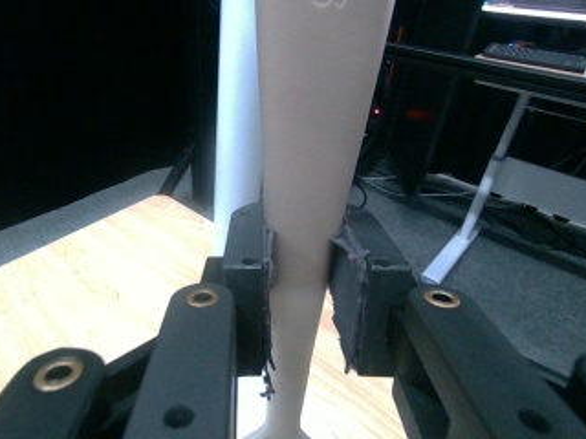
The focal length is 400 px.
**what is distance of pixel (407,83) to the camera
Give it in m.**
Roughly 1.91 meters

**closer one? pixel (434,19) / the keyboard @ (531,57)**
The keyboard @ (531,57)

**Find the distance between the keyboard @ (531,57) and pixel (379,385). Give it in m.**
Roughly 1.09 meters

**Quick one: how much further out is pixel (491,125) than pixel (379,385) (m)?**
Roughly 1.42 meters

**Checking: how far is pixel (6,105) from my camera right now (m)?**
Roughly 1.15 meters

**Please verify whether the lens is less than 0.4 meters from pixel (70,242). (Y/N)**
N

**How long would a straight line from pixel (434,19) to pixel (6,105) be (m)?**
Roughly 1.42 meters

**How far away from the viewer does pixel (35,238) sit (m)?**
Roughly 1.36 meters

